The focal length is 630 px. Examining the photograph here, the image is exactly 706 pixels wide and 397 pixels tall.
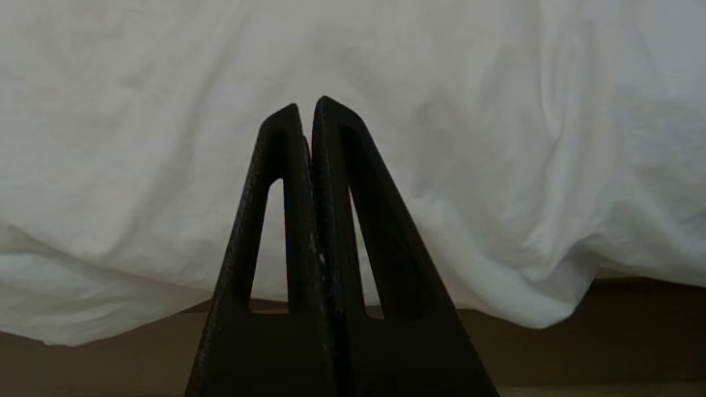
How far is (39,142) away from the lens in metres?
0.396

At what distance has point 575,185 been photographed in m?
0.433

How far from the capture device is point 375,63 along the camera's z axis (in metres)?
0.411

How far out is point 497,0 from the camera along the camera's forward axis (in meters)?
0.433

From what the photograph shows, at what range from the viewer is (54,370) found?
803mm

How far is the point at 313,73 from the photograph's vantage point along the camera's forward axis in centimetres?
40.8

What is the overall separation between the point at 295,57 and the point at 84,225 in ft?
0.589

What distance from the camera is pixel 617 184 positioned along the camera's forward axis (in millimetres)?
430

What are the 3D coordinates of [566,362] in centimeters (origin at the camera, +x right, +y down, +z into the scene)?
(26.2, 20.4, 85.4)

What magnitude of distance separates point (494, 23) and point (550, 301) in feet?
0.653

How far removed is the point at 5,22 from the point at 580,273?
44.5 cm

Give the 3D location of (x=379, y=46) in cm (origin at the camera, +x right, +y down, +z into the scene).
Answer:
(1.6, -10.0, 41.2)

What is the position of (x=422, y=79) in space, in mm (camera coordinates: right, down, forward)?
(44, -77, 414)

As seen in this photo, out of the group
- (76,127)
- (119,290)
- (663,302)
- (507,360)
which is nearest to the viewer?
(76,127)

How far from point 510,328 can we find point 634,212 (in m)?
0.386

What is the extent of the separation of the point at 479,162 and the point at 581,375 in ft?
1.815

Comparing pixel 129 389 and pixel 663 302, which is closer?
pixel 663 302

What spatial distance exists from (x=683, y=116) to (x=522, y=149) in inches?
3.83

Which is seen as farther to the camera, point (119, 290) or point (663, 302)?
point (663, 302)

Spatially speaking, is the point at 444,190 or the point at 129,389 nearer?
the point at 444,190

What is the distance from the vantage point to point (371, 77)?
41.1cm

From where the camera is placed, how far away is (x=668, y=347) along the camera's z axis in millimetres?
837

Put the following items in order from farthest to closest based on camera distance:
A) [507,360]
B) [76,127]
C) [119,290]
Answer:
[507,360] → [119,290] → [76,127]
